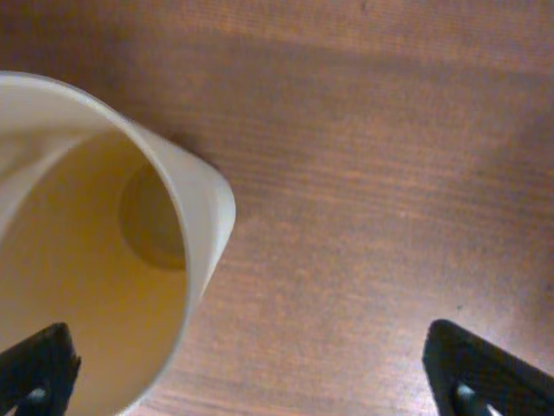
* **pixel (523, 388) depth (from camera):** 0.065 meters
* **pixel (545, 388) distance to camera:** 0.064 meters
* **sensor-to-pixel (446, 328) distance:** 0.090 meters
